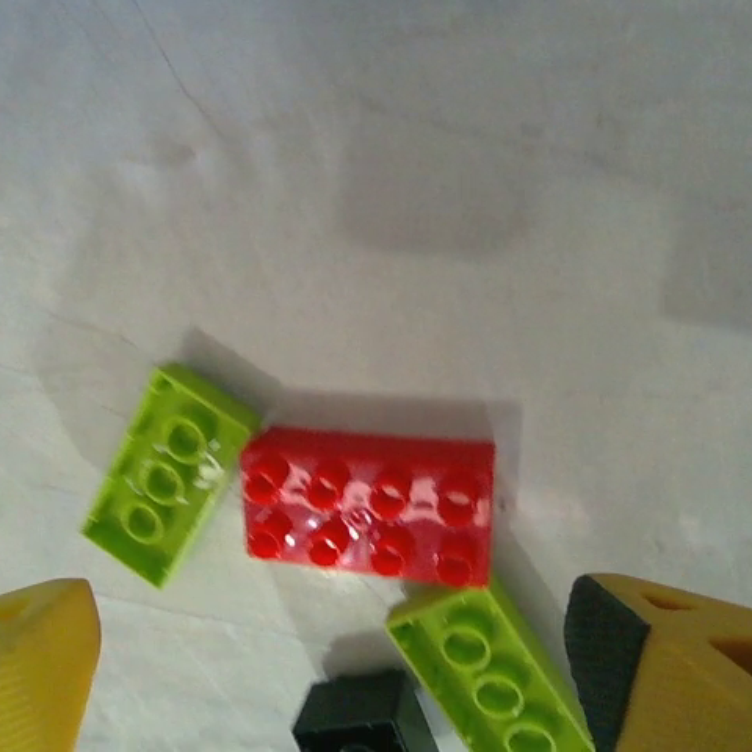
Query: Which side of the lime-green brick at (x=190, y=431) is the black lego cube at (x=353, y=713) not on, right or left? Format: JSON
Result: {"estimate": "left"}
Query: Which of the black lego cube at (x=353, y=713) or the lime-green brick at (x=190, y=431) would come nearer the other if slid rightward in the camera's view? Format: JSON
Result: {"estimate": "the lime-green brick"}
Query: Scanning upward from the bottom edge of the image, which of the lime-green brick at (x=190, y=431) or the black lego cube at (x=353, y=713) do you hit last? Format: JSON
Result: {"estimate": "the lime-green brick"}
